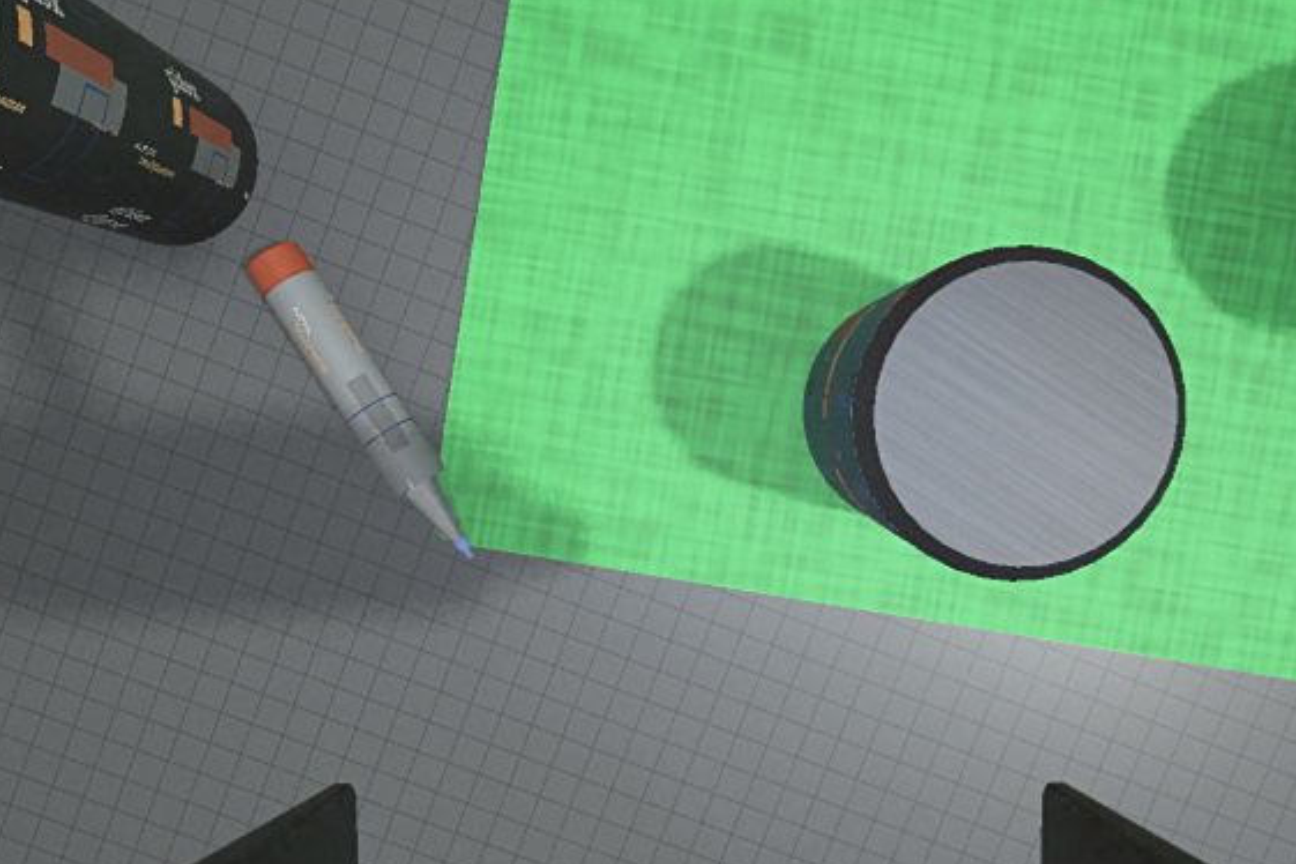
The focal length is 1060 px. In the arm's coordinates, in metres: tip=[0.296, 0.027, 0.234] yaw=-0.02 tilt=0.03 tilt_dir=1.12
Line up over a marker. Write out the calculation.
Marker: pixel (356, 386)
Spot straight below the gripper: (693, 596)
Error right in the picture ≈ -0.100 m
Error up in the picture ≈ 0.067 m
Picture right, in the arm's axes = (cos(yaw), sin(yaw)) = (cos(-0.02), sin(-0.02)) = (1.000, -0.020)
Picture up, in the arm's axes = (-sin(yaw), cos(yaw)) = (0.020, 1.000)
Move = error right × picture right + error up × picture up = -0.100 × (1.000, -0.020) + 0.067 × (0.020, 1.000) = (-0.099, 0.069) m
Target = tip + move = (0.296, 0.027) + (-0.099, 0.069) = (0.197, 0.096) m
Distance to move = √((-0.099)² + 0.069²) = 0.121 m
Lined up already (within 0.02 m)? 0.121 ≥ 0.02, so no
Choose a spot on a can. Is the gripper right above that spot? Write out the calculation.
Can: pixel (1001, 412)
Spot straight below the gripper: (693, 596)
Error right in the picture ≈ 0.066 m
Error up in the picture ≈ 0.061 m
Picture right, in the arm's axes = (cos(yaw), sin(yaw)) = (cos(-0.02), sin(-0.02)) = (1.000, -0.020)
Picture up, in the arm's axes = (-sin(yaw), cos(yaw)) = (0.020, 1.000)
Move = error right × picture right + error up × picture up = 0.066 × (1.000, -0.020) + 0.061 × (0.020, 1.000) = (0.067, 0.060) m
Target = tip + move = (0.296, 0.027) + (0.067, 0.060) = (0.363, 0.087) m
Distance to move = √(0.067² + 0.060²) = 0.090 m
Lined up (within 0.02 m)? 0.090 ≥ 0.02, so no
